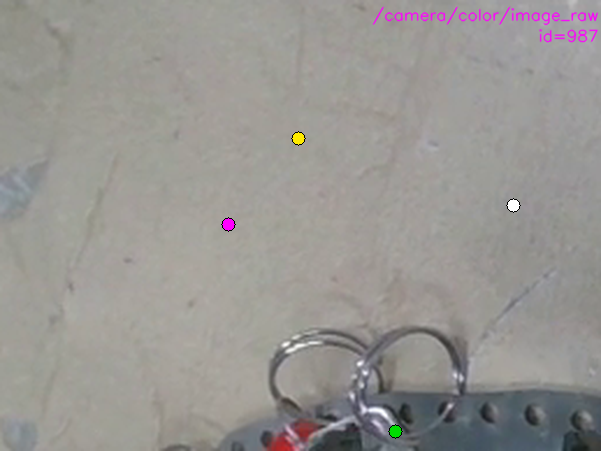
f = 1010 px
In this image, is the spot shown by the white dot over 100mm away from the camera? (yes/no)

Yes.

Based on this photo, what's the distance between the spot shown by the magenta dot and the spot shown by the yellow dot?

29mm.

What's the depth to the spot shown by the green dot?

204mm.

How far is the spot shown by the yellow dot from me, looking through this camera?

211mm.

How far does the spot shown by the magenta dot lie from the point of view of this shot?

228mm.

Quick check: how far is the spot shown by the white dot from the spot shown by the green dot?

55mm.

